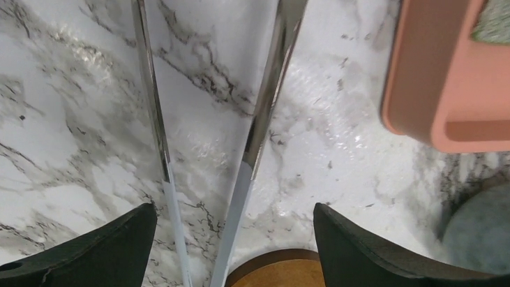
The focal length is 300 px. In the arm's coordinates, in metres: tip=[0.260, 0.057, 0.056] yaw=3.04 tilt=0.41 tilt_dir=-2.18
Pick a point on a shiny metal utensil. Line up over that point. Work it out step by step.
Shiny metal utensil: pixel (257, 135)
Going straight down, the gripper lands at: (221, 166)
Error right in the image ≈ 0.021 m
Error up in the image ≈ 0.019 m
Image right, in the arm's axes = (cos(yaw), sin(yaw)) = (cos(3.04), sin(3.04)) = (-0.995, 0.101)
Image up, in the arm's axes = (-sin(yaw), cos(yaw)) = (-0.101, -0.995)
Move = error right × image right + error up × image up = 0.021 × (-0.995, 0.101) + 0.019 × (-0.101, -0.995) = (-0.023, -0.017) m
New position = tip + move = (0.260, 0.057) + (-0.023, -0.017) = (0.237, 0.040) m
Length of the move = √((-0.023)² + (-0.017)²) = 0.029 m
Lined up already (within 0.02 m)? 0.029 ≥ 0.02, so no
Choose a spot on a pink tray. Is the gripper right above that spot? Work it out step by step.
Pink tray: pixel (462, 98)
Going straight down, the gripper lands at: (221, 166)
Error right in the image ≈ 0.137 m
Error up in the image ≈ 0.042 m
Image right, in the arm's axes = (cos(yaw), sin(yaw)) = (cos(3.04), sin(3.04)) = (-0.995, 0.101)
Image up, in the arm's axes = (-sin(yaw), cos(yaw)) = (-0.101, -0.995)
Move = error right × image right + error up × image up = 0.137 × (-0.995, 0.101) + 0.042 × (-0.101, -0.995) = (-0.141, -0.028) m
New position = tip + move = (0.260, 0.057) + (-0.141, -0.028) = (0.119, 0.029) m
Length of the move = √((-0.141)² + (-0.028)²) = 0.144 m
Lined up (within 0.02 m)? 0.144 ≥ 0.02, so no
